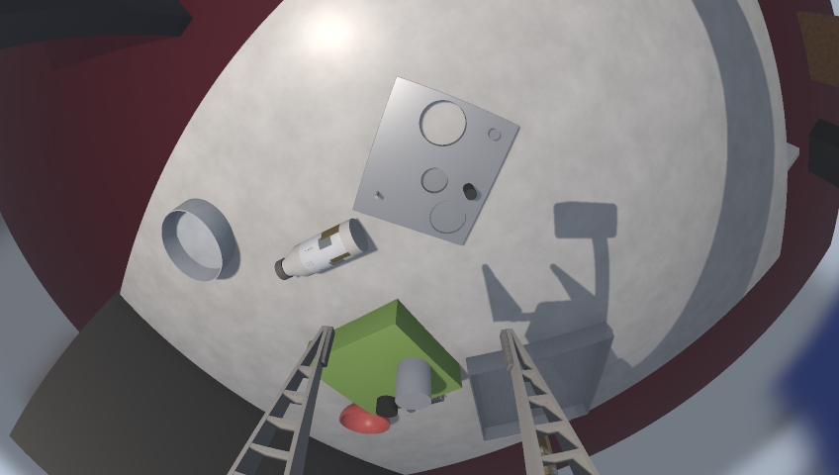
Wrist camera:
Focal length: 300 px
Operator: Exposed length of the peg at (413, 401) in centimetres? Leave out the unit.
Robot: 6
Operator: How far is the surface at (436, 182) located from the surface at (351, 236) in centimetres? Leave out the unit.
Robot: 12
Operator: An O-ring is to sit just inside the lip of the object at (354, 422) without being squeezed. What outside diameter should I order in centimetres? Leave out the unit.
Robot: 11
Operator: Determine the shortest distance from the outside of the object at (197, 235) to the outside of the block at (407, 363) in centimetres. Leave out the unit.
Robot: 20
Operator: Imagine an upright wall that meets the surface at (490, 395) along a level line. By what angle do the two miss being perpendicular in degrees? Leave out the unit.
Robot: 0
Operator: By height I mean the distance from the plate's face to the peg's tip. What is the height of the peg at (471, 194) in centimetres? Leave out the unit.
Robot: 2
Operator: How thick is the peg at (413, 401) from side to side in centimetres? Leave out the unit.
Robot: 5
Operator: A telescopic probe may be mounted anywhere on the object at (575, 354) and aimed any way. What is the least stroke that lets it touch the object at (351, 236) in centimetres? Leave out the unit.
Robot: 29
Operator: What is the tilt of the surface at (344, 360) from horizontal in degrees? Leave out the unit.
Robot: 0
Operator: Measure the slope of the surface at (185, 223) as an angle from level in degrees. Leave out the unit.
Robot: 0
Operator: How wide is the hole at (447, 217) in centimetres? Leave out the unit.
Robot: 5
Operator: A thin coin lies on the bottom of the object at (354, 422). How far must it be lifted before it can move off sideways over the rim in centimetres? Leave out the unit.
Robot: 5
